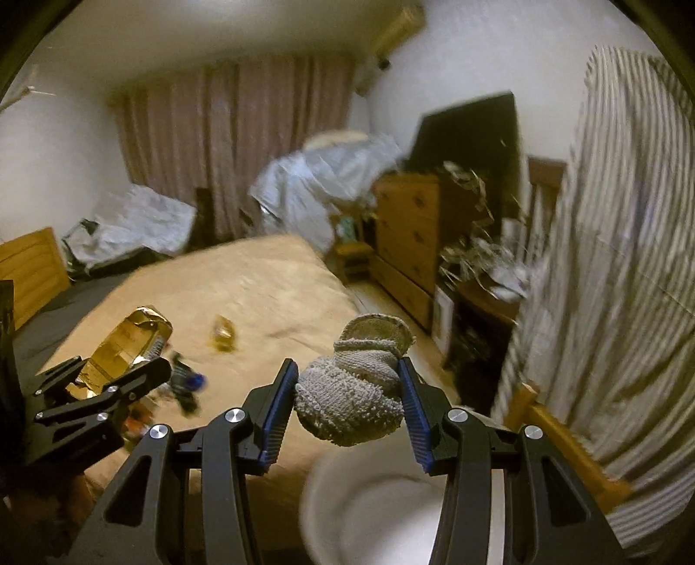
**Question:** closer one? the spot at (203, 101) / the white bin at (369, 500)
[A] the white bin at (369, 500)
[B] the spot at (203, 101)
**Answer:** A

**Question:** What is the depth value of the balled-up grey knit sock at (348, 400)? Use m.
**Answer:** 0.1 meters.

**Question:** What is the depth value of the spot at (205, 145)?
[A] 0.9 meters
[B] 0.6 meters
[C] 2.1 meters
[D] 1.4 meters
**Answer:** C

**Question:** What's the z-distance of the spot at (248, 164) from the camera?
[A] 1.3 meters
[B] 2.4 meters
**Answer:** B

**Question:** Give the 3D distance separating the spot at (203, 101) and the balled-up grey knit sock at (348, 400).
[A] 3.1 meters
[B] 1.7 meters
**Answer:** A

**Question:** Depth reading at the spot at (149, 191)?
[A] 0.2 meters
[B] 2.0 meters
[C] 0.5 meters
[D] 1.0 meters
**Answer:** B

